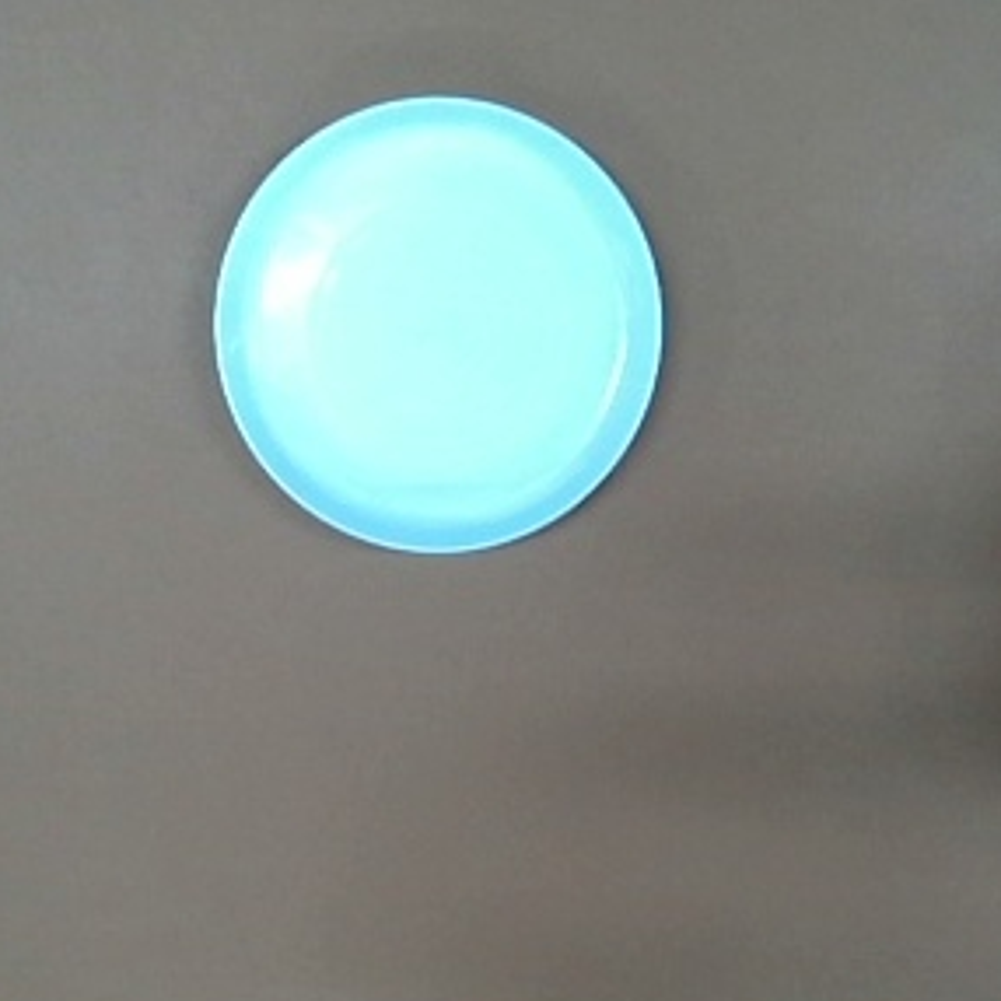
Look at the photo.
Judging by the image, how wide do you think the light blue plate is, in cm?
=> Maybe 18.7 centimetres.
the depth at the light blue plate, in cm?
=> Somewhere near 57.5 centimetres.
